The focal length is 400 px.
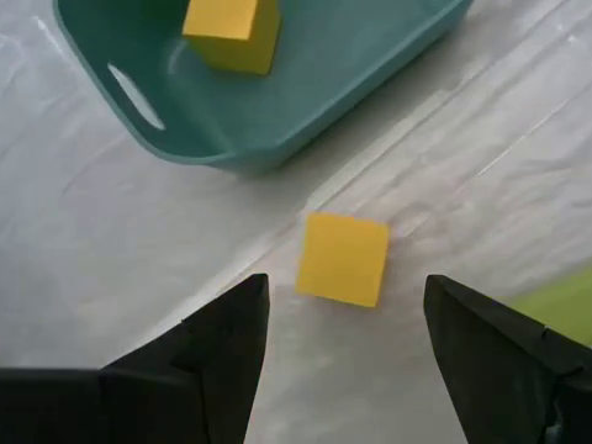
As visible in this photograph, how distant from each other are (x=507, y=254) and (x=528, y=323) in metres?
0.10

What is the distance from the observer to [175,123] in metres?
0.17

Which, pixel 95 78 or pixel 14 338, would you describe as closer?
pixel 95 78

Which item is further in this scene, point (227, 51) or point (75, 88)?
point (75, 88)

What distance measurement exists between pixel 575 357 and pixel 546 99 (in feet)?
0.46

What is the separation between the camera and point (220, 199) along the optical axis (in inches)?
7.45

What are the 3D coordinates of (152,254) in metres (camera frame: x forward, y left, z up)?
(0.193, 0.069, -0.016)

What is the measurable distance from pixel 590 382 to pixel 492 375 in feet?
0.06

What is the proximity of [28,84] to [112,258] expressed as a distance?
0.365 ft

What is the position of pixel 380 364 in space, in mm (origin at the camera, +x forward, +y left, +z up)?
(167, -36, -60)

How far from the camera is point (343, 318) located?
0.565 feet

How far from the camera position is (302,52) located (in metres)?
0.19

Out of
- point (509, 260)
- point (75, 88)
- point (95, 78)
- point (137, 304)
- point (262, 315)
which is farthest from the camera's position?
point (75, 88)

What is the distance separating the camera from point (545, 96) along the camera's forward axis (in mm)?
166

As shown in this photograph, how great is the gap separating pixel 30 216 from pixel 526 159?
0.24m

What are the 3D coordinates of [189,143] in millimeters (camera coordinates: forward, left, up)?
(159, 42, 31)

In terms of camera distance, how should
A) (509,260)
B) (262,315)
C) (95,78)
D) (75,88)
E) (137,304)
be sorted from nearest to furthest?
1. (262,315)
2. (95,78)
3. (509,260)
4. (137,304)
5. (75,88)

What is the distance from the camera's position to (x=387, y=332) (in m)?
0.17

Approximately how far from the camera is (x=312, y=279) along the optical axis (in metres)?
0.15

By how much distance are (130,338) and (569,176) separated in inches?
8.15

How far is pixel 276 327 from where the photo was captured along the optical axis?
0.582 ft

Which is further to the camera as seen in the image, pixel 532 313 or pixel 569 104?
pixel 569 104

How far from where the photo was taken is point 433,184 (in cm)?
17.1
